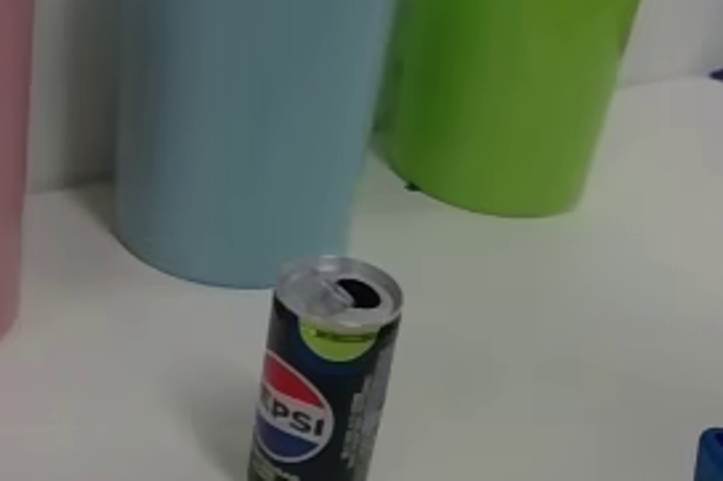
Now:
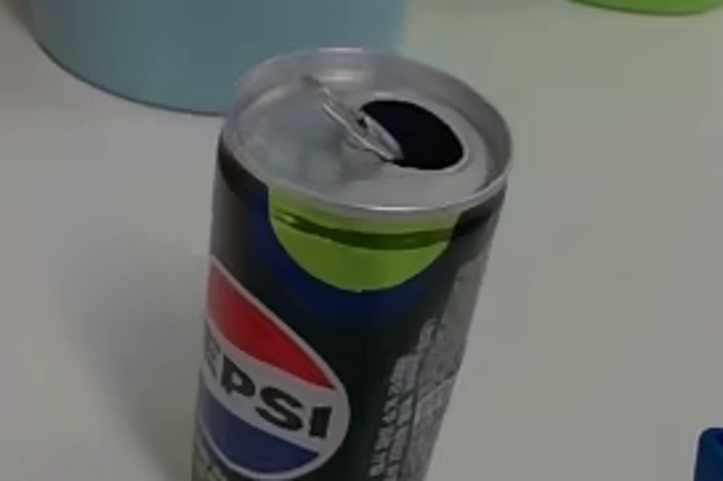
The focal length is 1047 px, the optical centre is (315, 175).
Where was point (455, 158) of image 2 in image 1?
[378, 303]
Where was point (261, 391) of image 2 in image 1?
[292, 414]
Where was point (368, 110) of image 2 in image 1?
[339, 283]
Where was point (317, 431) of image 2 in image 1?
[318, 432]
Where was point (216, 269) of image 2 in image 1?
[270, 355]
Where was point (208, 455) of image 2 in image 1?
[261, 454]
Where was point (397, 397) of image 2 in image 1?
[354, 415]
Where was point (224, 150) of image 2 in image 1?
[276, 299]
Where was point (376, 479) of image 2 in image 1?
[344, 460]
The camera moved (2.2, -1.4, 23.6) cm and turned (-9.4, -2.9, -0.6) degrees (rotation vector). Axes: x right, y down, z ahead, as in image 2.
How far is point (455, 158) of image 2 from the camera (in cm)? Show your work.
Match in image 1: (378, 303)
Lens distortion: small
With the camera's turn undone = (378, 303) rotated by (9.4, 2.9, 0.6) degrees = (430, 132)
Shift in y = 132 - 158 = -26 px
Pixels from centre = 132 - 175 = -43 px
Depth = (focal length * move down - pixels from centre * move ahead) / shift = (1047 * (-1.4) - (-43) * 23.6) / (-26) = (-1465.8 - (-1014.8)) / (-26) = -451 / (-26) = 17.3 cm
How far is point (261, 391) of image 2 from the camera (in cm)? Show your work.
Match in image 1: (292, 414)
Lens distortion: small
With the camera's turn undone = (292, 414) rotated by (9.4, 2.9, 0.6) degrees = (343, 238)
Shift in y = 238 - 391 = -153 px
Pixels from centre = 238 - 175 = 63 px
Depth = (focal length * move down - pixels from centre * move ahead) / shift = (1047 * (-1.4) - 63 * 23.6) / (-153) = (-1465.8 - 1486.8) / (-153) = -2952.6 / (-153) = 19.3 cm
